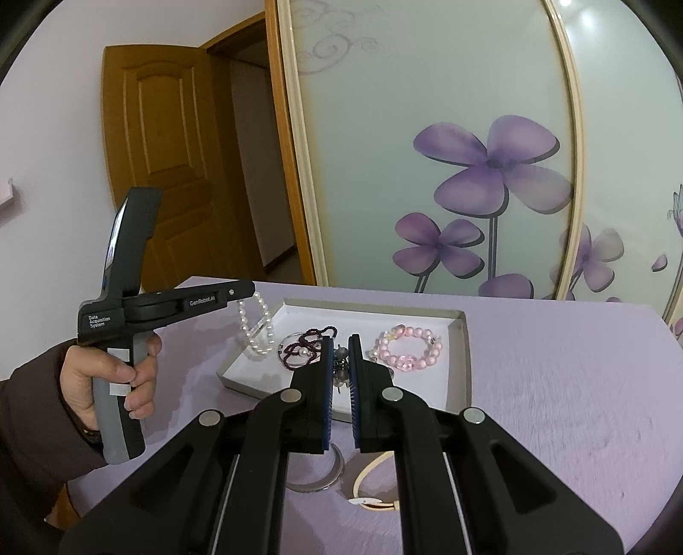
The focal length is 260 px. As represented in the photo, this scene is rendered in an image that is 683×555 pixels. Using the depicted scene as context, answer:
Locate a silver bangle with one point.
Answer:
[322,475]

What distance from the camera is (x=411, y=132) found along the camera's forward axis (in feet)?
1.977

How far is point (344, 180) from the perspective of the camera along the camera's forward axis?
73.1cm

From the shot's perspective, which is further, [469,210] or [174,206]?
[174,206]

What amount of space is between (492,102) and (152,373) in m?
0.817

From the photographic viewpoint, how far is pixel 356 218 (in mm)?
777

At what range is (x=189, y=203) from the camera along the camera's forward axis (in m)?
1.363

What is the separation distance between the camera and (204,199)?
146.8 cm

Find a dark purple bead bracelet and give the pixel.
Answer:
(307, 346)

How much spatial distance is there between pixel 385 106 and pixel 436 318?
563 millimetres

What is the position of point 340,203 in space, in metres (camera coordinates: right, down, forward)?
(-0.003, -0.221, 0.771)

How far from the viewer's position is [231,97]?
1.510m

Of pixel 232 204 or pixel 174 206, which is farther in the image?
pixel 232 204

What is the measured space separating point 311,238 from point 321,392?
2.563 ft

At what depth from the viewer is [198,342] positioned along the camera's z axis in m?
0.393

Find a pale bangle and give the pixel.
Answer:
(369, 482)

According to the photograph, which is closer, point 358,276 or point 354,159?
point 354,159

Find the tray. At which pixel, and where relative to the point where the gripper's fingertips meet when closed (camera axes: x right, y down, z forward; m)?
(461, 337), offset (0.162, 0.044, 0.194)

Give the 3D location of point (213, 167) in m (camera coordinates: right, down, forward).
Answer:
(-0.850, -0.727, 1.497)

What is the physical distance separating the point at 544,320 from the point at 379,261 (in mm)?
548

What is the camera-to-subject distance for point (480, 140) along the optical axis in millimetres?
546
